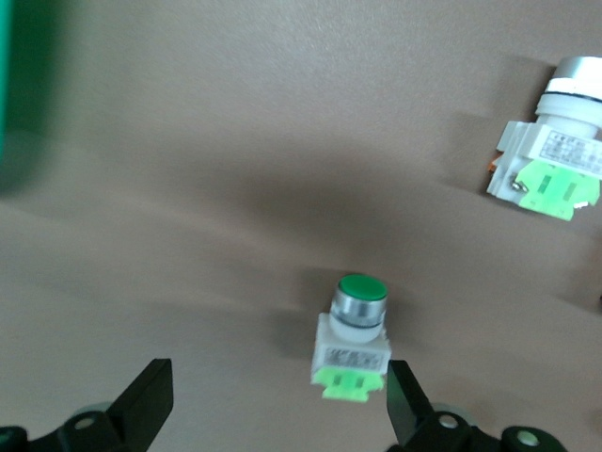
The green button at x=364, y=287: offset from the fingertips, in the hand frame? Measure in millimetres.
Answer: Right: 42 mm / up: 29 mm / forward: 33 mm
